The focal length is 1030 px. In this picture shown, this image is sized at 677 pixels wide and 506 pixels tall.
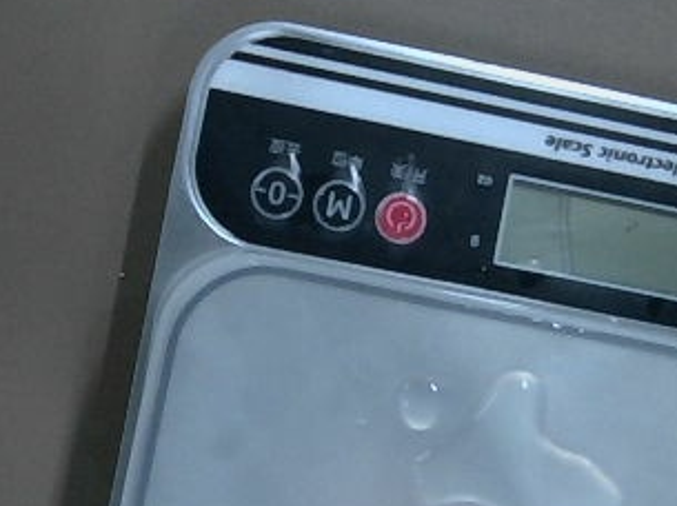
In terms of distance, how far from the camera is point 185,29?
0.826 feet

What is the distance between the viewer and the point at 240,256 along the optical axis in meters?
0.217

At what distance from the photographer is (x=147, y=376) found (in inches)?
8.42

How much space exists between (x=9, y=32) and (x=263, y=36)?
0.207ft

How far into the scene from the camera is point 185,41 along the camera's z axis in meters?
0.252

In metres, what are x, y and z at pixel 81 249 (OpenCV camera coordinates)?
(-0.062, -0.001, 0.247)

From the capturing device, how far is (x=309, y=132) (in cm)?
23.5

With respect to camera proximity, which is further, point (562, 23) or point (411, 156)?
point (562, 23)

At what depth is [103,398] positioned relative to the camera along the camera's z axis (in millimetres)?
248

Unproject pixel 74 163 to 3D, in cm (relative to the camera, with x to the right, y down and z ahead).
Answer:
(-6.4, -2.2, 24.7)

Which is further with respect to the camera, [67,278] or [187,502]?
[67,278]

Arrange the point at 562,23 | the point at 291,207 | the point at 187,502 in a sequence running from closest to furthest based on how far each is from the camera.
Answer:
the point at 187,502 → the point at 291,207 → the point at 562,23

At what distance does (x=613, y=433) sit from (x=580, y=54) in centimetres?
9.8

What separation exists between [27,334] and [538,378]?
120 millimetres

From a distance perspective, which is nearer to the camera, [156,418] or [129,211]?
[156,418]

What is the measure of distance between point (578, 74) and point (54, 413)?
156mm

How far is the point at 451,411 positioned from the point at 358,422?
2.0 cm

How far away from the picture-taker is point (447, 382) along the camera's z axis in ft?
0.728

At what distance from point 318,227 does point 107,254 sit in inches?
2.11

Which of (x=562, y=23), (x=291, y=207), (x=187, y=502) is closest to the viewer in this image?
(x=187, y=502)

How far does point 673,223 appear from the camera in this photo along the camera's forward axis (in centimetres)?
24.8

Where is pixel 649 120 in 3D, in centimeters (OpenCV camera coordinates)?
(7.2, -3.1, 24.8)

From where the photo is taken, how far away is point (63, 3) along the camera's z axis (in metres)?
0.247
